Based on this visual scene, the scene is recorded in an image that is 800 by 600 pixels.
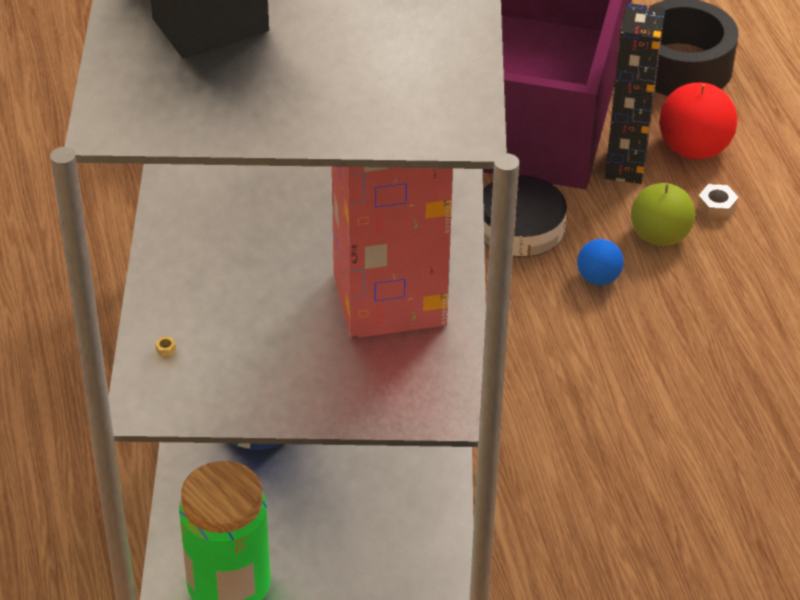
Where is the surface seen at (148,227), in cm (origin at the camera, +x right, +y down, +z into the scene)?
(-19.3, -5.6, 156.6)

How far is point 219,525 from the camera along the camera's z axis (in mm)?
1544

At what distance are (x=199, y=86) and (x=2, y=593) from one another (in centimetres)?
55.5

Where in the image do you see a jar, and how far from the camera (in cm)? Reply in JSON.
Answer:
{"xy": [225, 533], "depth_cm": 155.3}

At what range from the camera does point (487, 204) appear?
1927 millimetres

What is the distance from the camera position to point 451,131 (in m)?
1.25

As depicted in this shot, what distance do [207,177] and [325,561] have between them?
327 mm

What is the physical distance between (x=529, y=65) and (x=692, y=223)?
303 millimetres

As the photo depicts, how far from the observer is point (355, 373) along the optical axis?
1.46m

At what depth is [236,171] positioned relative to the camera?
1612mm

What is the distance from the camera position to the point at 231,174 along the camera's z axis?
5.282ft

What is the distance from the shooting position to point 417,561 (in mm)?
1666

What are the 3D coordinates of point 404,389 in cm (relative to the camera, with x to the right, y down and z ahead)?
(0.3, 6.4, 145.1)

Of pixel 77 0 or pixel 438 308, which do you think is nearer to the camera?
pixel 438 308

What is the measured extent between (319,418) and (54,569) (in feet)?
1.15

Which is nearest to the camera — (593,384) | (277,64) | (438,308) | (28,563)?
(277,64)

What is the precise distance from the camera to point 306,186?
160.1cm

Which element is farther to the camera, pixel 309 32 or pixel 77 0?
pixel 77 0
